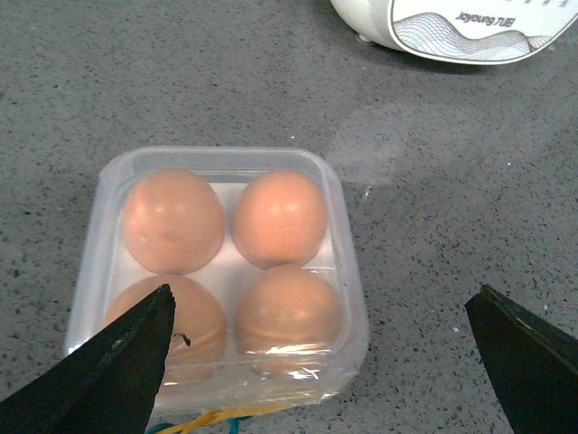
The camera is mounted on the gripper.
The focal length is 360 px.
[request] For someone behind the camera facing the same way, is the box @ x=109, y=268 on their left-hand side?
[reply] yes
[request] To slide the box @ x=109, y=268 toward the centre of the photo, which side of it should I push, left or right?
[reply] left
